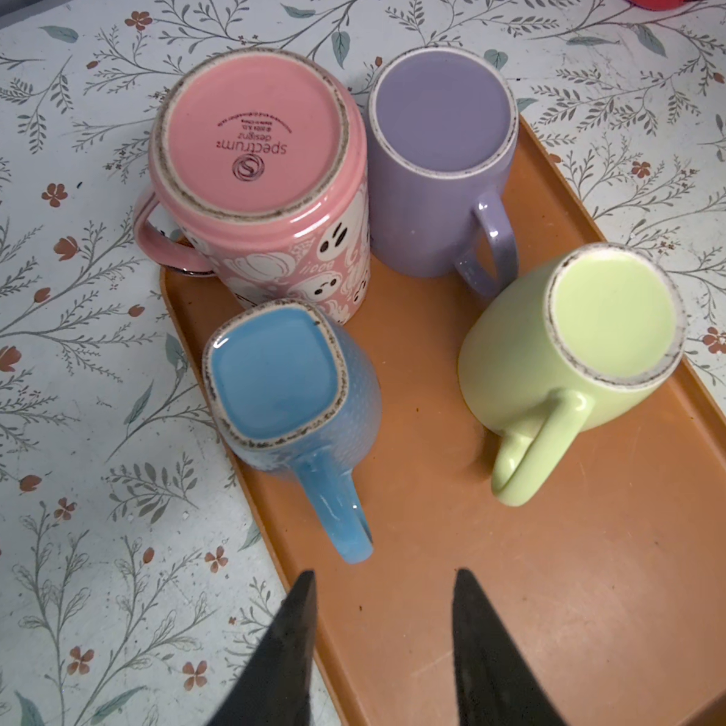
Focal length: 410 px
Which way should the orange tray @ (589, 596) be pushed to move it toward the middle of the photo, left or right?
Left
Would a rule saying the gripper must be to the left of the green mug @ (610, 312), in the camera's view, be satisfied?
Yes
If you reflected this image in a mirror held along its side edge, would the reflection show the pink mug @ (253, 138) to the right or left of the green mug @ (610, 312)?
Right
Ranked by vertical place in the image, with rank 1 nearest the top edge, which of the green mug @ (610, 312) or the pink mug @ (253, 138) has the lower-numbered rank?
The pink mug
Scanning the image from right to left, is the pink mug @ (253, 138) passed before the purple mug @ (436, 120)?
No
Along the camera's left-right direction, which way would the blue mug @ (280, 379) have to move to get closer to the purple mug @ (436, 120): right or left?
Right
